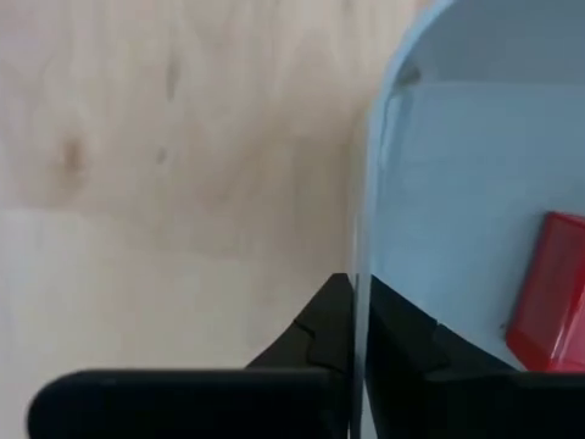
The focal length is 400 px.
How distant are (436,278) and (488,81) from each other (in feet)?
0.240

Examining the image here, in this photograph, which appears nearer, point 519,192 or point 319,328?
point 319,328

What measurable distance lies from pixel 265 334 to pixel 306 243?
0.042 m

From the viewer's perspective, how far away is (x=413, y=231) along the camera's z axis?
145 mm

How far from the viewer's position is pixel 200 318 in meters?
0.159

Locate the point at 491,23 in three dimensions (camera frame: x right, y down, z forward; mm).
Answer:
(66, -65, 128)

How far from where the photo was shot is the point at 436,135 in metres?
0.137

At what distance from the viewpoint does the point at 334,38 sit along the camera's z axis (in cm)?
13.3

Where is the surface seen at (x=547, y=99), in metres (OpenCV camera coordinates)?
(0.089, -0.042, 0.133)

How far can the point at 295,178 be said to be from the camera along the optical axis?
0.473ft

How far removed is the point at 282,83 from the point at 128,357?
124 mm

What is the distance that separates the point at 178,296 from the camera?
15.7 centimetres

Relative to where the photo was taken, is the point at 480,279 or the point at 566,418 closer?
the point at 566,418

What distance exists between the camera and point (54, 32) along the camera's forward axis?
136 millimetres

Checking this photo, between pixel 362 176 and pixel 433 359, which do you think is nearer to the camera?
pixel 433 359

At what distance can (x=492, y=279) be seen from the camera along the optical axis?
5.82 inches

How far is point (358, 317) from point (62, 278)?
12.5 cm

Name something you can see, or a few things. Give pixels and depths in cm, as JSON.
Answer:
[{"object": "pale translucent plastic bin", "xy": [471, 183], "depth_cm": 14.1}]
